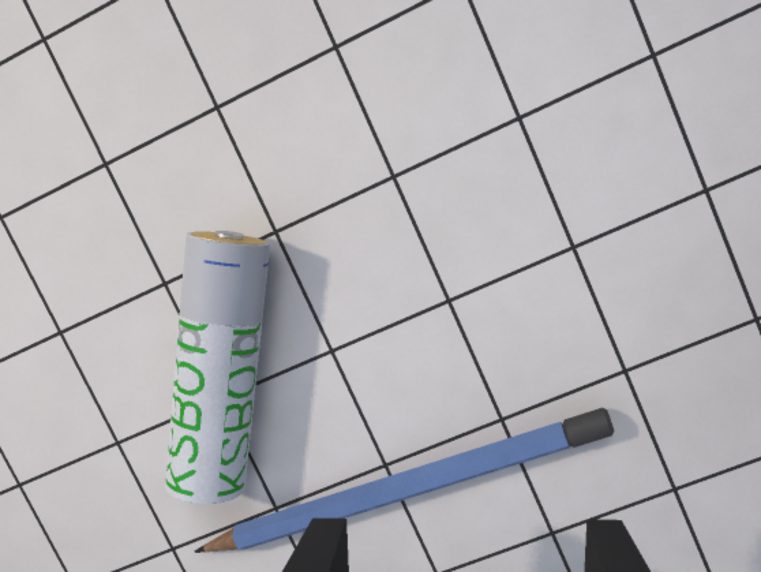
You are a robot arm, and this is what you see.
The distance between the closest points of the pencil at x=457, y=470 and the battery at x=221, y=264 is 1 centimetre.
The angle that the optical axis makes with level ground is 76°.
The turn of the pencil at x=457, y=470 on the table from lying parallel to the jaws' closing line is 20°.
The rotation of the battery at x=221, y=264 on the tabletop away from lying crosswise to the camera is 82°.
